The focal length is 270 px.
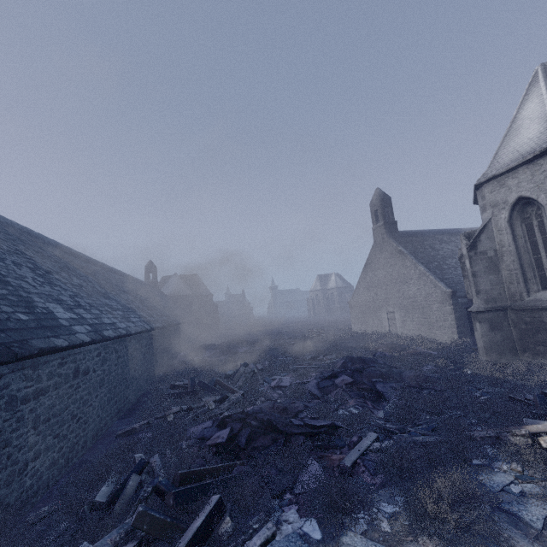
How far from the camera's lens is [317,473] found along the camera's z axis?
4.99 m

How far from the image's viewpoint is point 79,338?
23.1 feet

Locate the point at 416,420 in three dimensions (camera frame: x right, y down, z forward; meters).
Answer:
(3.47, 3.57, 6.62)

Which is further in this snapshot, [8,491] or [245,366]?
[245,366]

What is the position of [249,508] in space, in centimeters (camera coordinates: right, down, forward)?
(-34, 344, 400)

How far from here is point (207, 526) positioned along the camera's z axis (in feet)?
12.0

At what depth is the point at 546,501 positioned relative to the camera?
3711 mm

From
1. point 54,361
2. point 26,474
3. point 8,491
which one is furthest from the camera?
point 54,361

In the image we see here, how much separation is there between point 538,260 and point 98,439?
15.9 metres

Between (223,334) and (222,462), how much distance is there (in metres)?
41.2

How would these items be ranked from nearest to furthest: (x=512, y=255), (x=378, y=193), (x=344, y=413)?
(x=344, y=413), (x=512, y=255), (x=378, y=193)

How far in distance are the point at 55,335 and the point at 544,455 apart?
986 centimetres

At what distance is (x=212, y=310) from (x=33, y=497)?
2009 inches

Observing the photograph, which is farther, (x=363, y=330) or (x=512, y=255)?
(x=363, y=330)

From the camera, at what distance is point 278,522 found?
159 inches

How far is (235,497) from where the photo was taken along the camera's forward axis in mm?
4316

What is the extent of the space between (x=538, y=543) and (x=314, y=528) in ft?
9.04

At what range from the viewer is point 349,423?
6332 millimetres

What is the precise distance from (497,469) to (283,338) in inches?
898

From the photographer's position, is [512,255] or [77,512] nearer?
[77,512]

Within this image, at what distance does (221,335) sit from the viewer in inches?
1732

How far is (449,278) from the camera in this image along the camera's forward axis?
62.2 feet

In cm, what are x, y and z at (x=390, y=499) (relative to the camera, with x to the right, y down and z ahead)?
(184, 357, 432)
